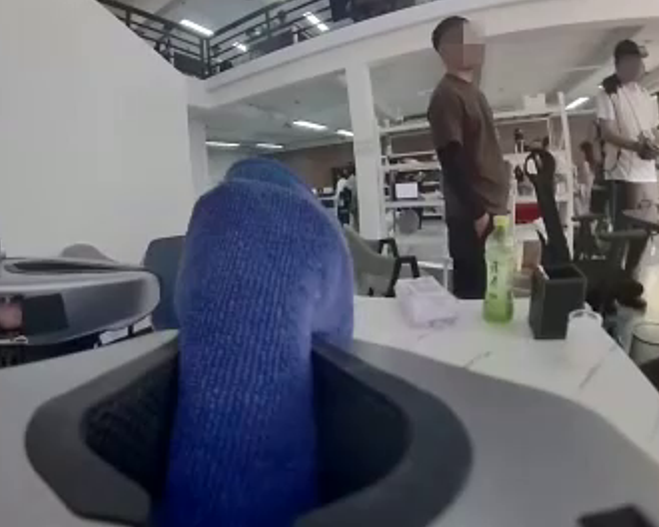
Q: What's the camera depth reading for the surface at <154, 142>? No need to be exact.
A: 1.8 m
Q: quick check: the surface at <196, 8> or the surface at <390, 304> closer to cam?
A: the surface at <390, 304>
Q: Which lies at the greater depth: the surface at <0, 208> or the surface at <382, 150>?
A: the surface at <382, 150>
Q: So which is further, the surface at <96, 128> or the surface at <2, 48>?
A: the surface at <96, 128>
Q: In three-dimensional space, how far apart are the surface at <382, 150> and the surface at <0, 208>? No need to be exact.
A: 3.5 m
